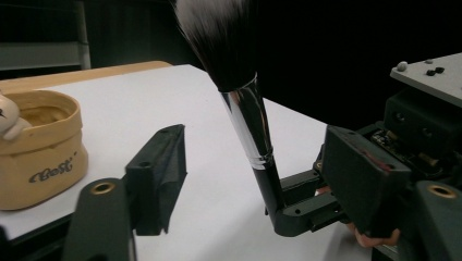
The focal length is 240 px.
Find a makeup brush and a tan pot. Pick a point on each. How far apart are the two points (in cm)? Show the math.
Makeup brush: at (217, 22), depth: about 6.9 cm
Tan pot: at (44, 157), depth: about 18.9 cm
Difference across the image: about 15.6 cm
Depth difference = 18.9 - 6.9 = 12.0 cm
Total distance = sqrt(difference across the image^2 + depth difference^2) = sqrt(15.6^2 + 12.0^2) = 19.7 cm
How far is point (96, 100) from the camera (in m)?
0.375
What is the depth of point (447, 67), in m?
0.149
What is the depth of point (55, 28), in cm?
144.0
